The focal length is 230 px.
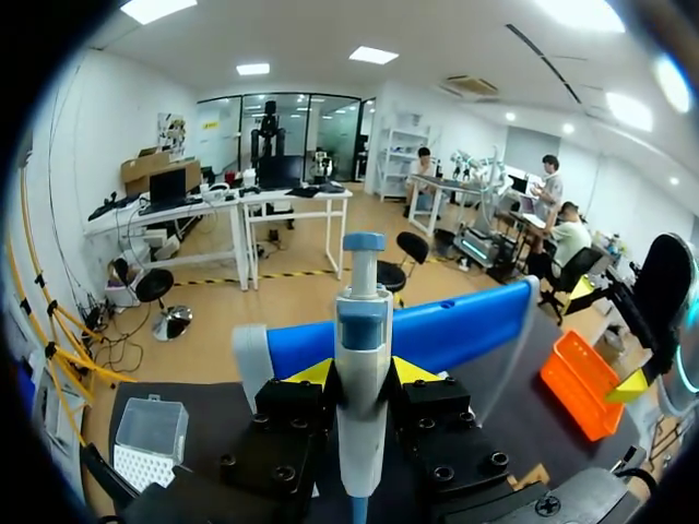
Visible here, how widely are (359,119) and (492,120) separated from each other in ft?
11.080

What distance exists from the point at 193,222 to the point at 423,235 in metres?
3.427

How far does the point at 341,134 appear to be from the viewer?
499.4 centimetres

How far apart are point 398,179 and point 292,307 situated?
11.890 ft

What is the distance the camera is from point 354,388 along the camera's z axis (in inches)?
3.75

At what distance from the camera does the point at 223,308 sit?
1517mm

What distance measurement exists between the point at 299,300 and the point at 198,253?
58.07 inches

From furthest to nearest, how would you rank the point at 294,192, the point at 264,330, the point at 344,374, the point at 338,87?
the point at 338,87 → the point at 294,192 → the point at 264,330 → the point at 344,374

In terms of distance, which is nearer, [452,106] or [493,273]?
[493,273]

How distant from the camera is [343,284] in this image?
1.960 metres

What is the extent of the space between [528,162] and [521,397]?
6.056 meters

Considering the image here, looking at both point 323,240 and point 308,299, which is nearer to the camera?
point 308,299

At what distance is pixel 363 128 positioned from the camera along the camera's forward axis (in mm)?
4982

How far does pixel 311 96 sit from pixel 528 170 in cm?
548.2

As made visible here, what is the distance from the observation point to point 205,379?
1015mm

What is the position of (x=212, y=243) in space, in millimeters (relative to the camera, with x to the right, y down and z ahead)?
(-1759, -342, 2344)

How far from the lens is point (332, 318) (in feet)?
5.278

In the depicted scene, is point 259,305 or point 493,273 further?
point 493,273

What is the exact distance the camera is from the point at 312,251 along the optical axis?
238.0 centimetres

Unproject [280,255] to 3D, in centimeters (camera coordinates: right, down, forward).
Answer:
(-80.7, -16.8, 223.9)

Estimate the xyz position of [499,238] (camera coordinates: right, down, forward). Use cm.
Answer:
(165.8, -40.8, 239.3)

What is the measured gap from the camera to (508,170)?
15.467 feet

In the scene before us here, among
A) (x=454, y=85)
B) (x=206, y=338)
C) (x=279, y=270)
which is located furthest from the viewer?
(x=454, y=85)
